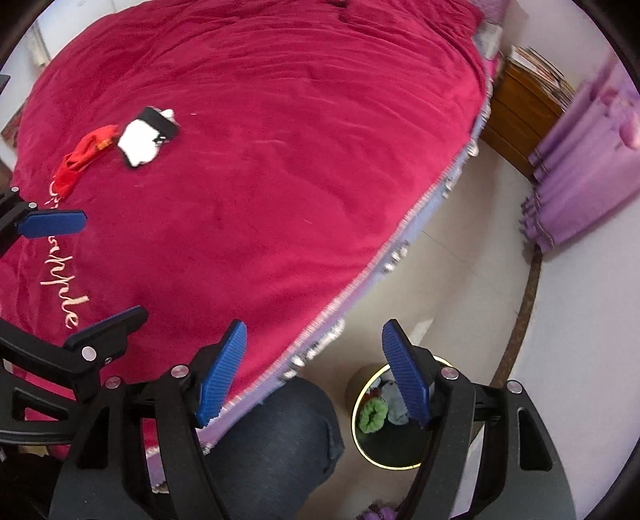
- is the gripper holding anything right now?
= no, the grippers look open and empty.
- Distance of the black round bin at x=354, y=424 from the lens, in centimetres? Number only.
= 35.5
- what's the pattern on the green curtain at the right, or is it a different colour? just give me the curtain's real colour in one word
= purple
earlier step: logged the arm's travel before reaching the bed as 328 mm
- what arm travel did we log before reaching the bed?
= it was 328 mm
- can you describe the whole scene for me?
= it's a bedroom seen from above, with a big bed taking up most of the view and a couple of small crumpled cloth items lying on it. a round bin with some fabric inside sits on the pale floor, and there's a wooden cabinet with papers on top near a curtain. black gripper arms with blue pads reach in from the left and bottom.
